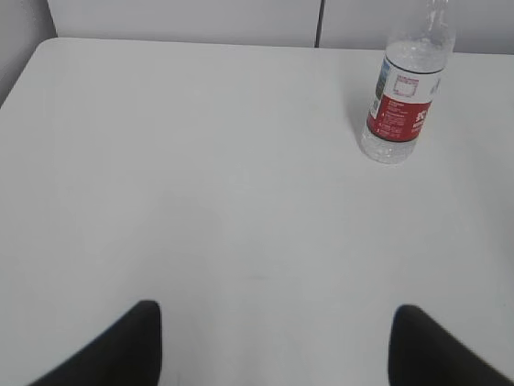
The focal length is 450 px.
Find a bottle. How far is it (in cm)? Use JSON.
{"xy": [420, 48], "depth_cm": 42.0}
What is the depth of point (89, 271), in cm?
40.1
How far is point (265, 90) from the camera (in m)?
0.610
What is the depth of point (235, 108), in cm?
57.9
